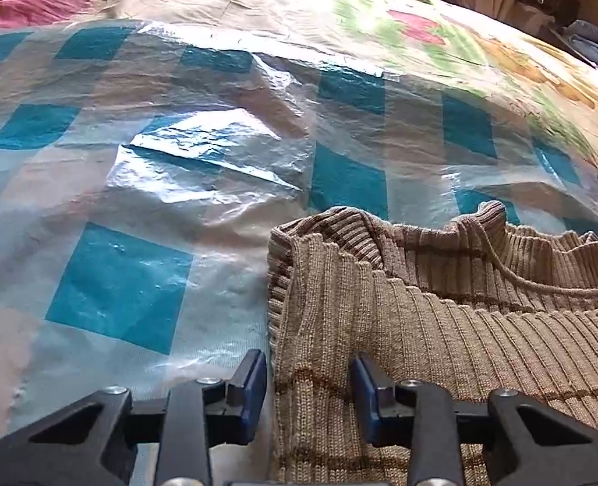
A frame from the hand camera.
- camera distance the point at (370,134) minus the point at (82,432): 236 millimeters.
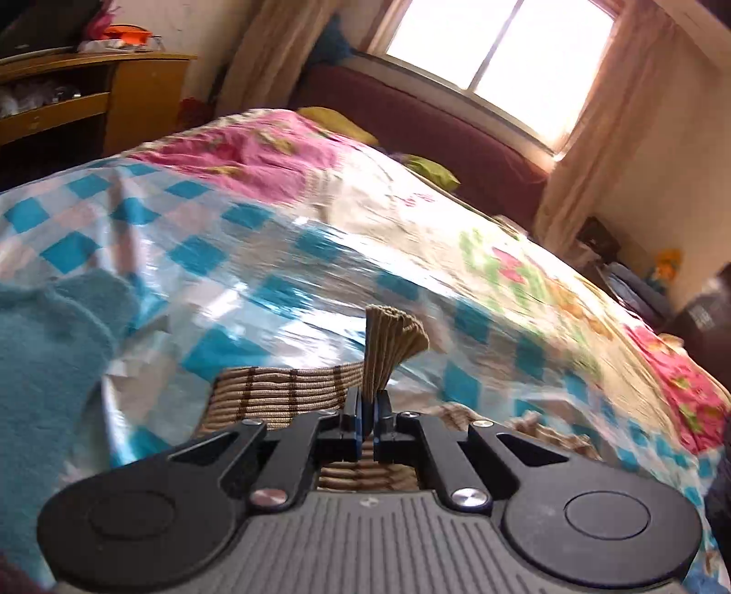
- camera distance the point at (296,51) minus the point at (528,366): 1062 millimeters.
